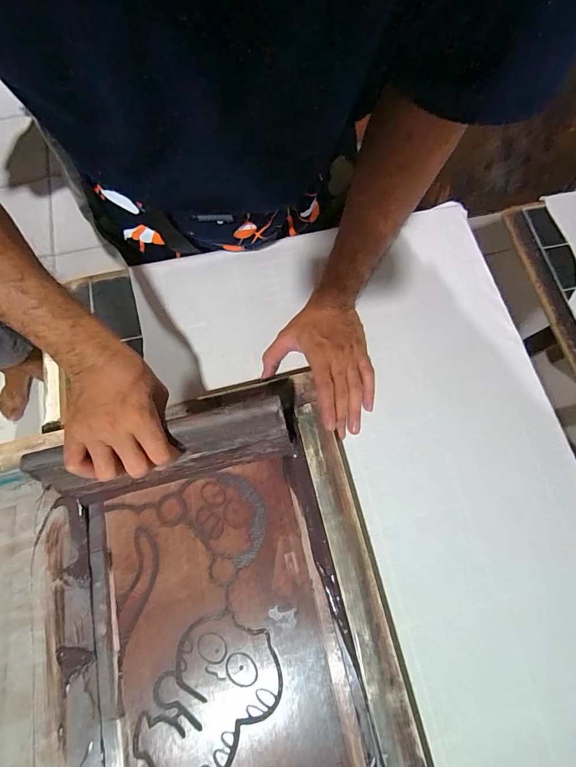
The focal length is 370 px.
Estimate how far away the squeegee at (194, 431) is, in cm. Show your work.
Edges: (28, 477), (284, 413)
True size ≈ 27.2 cm
Size in the image = sqrt((284 - 28)^2 + (477 - 413)^2) = 264 px
Depth = focal length * true size / size in the image = 370 * 27.2 / 264 = 38.1 cm
